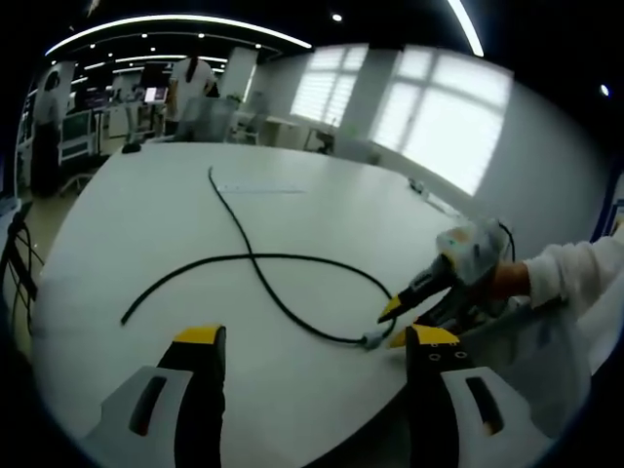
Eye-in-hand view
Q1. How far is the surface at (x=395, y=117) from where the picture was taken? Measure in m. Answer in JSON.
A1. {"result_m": 2.31}

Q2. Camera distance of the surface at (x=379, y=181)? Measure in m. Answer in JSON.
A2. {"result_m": 1.23}

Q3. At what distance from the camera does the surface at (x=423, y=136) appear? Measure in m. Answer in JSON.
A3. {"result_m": 2.08}

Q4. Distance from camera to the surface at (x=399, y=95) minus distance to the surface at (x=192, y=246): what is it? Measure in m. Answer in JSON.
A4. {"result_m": 1.85}

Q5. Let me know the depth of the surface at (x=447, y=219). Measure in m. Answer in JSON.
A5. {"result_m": 1.09}

